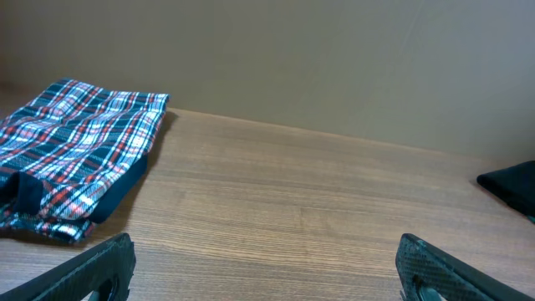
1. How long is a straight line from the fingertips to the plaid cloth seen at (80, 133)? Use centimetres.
About 42.5 centimetres
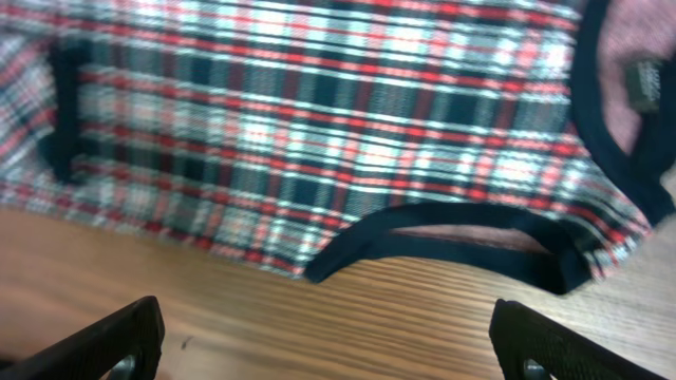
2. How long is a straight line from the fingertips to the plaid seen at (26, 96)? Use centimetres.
About 31.4 centimetres
